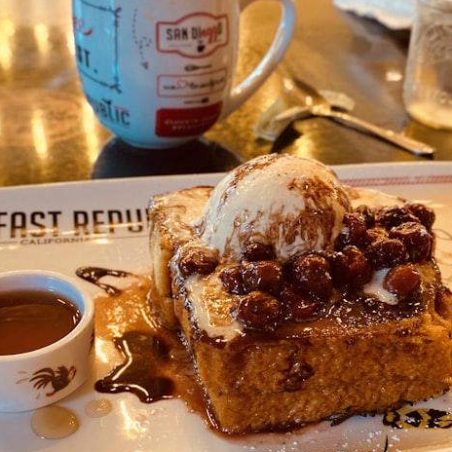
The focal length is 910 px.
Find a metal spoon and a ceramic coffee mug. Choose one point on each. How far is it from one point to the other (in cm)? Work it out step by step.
Metal spoon: at (349, 120), depth ≈ 54.0 cm
Ceramic coffee mug: at (164, 32), depth ≈ 44.1 cm
Gap across the image ≈ 10.4 cm
Depth gap = 54.0 - 44.1 = 9.9 cm
Straight-line distance = sqrt(gap across the image^2 + depth gap^2) = sqrt(10.4^2 + 9.9^2) = 14.4 cm
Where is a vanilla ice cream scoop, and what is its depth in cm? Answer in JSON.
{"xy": [275, 207], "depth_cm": 35.7}
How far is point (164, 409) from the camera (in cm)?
34.6
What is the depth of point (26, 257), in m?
0.410
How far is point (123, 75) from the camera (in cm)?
45.7
